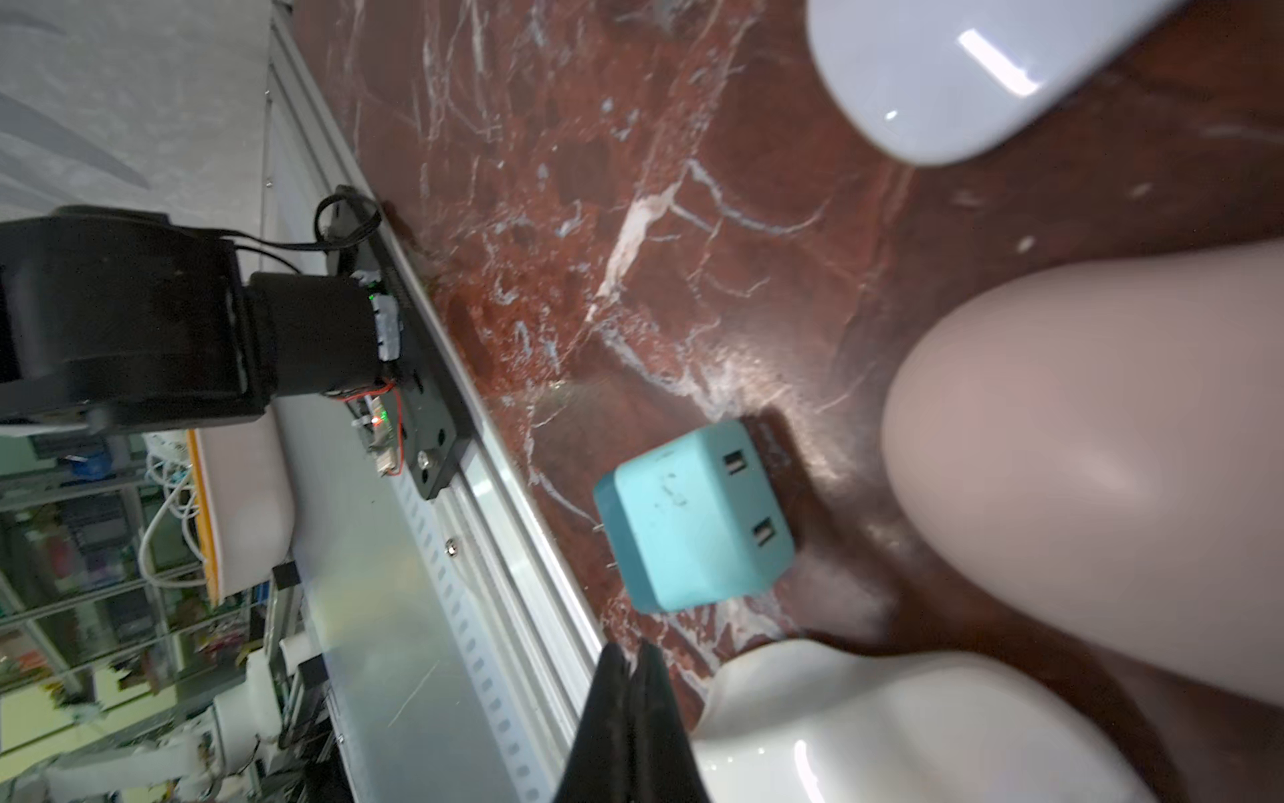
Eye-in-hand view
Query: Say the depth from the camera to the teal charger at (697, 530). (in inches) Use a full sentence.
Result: Measured from the camera, the teal charger at (697, 530) is 4.5 in away.
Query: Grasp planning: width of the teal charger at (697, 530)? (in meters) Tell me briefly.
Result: The teal charger at (697, 530) is roughly 0.049 m across.
